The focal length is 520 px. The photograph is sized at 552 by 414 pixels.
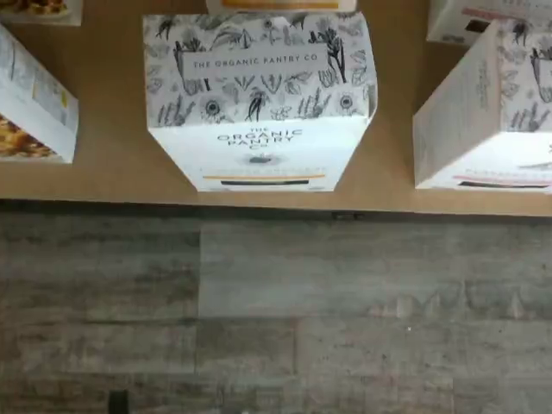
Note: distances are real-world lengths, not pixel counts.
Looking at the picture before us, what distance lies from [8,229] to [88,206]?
0.268ft

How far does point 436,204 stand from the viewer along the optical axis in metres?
0.458

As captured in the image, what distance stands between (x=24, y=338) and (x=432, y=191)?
0.409 m

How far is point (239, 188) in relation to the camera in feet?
1.449

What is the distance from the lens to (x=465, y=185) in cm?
42.9

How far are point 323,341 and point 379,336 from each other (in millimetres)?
55

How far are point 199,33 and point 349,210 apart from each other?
0.228 metres

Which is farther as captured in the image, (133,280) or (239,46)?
(133,280)

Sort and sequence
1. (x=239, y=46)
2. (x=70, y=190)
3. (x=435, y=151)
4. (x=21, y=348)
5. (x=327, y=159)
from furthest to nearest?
1. (x=21, y=348)
2. (x=70, y=190)
3. (x=435, y=151)
4. (x=327, y=159)
5. (x=239, y=46)

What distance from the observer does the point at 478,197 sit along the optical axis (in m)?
0.456

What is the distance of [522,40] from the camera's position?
11.20 inches

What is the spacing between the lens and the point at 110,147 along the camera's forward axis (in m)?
0.460

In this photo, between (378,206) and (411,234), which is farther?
(411,234)

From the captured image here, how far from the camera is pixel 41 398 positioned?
0.497 m

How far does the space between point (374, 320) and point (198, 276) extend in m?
0.179

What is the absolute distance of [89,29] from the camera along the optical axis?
1.555 feet

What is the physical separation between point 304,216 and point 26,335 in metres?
0.294

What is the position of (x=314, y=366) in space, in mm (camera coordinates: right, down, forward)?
(30, 146, 504)

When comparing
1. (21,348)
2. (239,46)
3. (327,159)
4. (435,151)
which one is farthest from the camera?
(21,348)

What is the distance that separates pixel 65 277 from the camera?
20.31 inches

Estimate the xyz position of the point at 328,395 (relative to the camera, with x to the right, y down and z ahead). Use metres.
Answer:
(0.043, 0.171, 0.500)

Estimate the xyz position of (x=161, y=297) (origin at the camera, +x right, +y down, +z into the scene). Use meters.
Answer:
(-0.120, 0.080, 0.513)

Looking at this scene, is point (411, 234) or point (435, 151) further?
point (411, 234)
